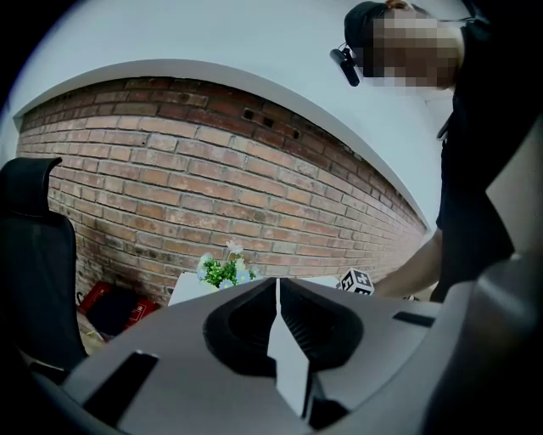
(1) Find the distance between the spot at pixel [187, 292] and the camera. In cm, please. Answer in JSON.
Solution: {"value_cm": 34.7}
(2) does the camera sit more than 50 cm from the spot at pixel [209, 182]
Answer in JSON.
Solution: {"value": false}
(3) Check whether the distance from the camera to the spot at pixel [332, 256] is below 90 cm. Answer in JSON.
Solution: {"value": true}
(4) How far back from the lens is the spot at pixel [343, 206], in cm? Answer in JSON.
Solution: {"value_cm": 61.4}
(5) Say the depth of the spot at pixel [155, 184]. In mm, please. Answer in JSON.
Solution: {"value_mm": 341}
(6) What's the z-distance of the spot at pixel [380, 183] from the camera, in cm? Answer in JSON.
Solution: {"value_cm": 68.7}
